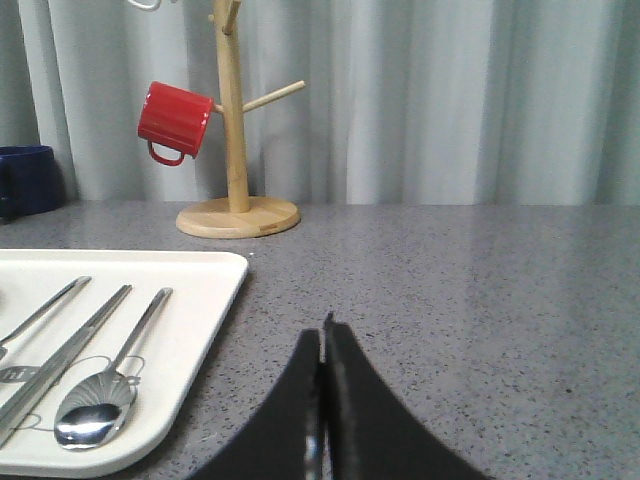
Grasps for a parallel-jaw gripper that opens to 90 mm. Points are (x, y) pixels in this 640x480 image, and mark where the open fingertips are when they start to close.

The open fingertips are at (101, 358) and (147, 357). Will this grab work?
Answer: Yes

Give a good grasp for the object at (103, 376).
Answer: [[75, 372], [161, 369]]

